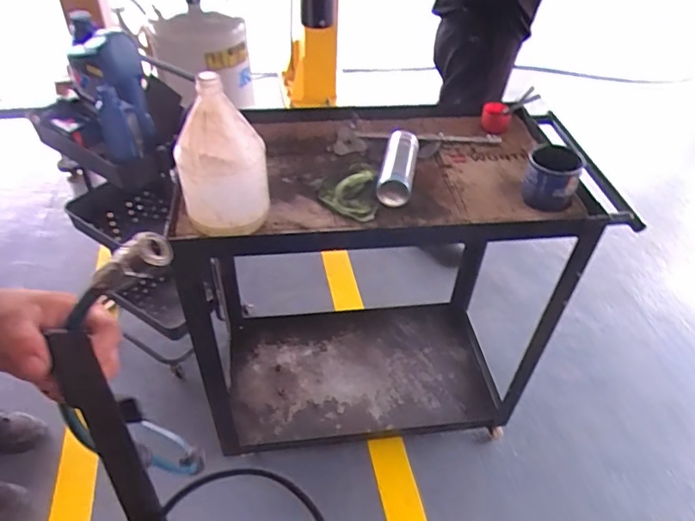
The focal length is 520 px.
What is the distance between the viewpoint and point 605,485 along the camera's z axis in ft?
4.671

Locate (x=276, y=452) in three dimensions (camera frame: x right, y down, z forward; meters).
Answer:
(-0.196, 0.531, 1.437)

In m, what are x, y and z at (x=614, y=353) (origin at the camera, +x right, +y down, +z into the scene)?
(0.925, 0.323, 1.803)

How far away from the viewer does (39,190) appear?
2.354 meters

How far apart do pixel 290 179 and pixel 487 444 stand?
97.7cm

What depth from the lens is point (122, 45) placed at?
4.298 feet

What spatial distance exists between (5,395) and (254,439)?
28.76 inches

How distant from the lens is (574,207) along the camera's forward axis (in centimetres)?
101.5

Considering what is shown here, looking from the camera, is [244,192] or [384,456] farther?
[384,456]

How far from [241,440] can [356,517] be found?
375mm

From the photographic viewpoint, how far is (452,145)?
3.783 ft

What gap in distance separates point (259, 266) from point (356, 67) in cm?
159.0

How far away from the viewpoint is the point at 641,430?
5.231 feet

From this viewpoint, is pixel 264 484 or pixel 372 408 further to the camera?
pixel 372 408

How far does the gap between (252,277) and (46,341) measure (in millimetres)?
1303

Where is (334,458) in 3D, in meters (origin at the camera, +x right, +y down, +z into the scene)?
(-0.037, 0.550, 1.445)

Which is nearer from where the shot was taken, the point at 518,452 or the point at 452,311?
the point at 518,452

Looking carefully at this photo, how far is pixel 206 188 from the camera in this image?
86.1 centimetres

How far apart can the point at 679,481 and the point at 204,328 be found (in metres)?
1.399

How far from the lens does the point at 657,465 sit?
1504mm

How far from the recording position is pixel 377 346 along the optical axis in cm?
170.3

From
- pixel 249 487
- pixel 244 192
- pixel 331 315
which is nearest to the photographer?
pixel 244 192

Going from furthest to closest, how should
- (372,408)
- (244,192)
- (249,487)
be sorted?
1. (372,408)
2. (249,487)
3. (244,192)
